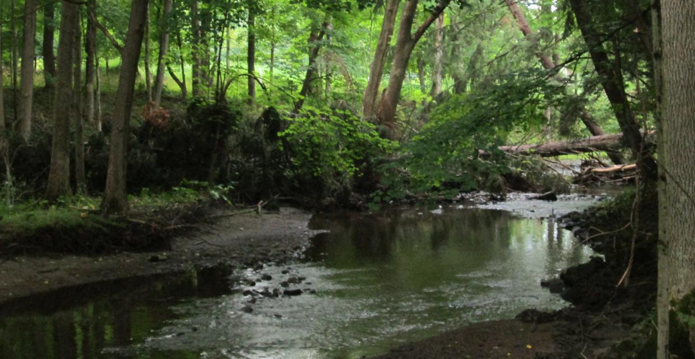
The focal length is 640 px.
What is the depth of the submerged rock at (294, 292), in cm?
1091.4
